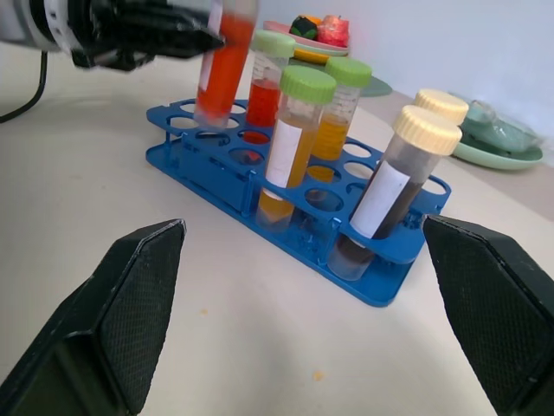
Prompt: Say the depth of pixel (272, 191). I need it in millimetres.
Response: 242 millimetres

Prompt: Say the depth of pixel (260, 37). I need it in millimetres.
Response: 275 millimetres

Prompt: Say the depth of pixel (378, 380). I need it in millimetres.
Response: 185 millimetres

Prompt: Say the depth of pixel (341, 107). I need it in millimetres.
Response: 269 millimetres

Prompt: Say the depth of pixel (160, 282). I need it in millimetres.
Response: 81 millimetres

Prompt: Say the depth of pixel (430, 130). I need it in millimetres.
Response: 179 millimetres

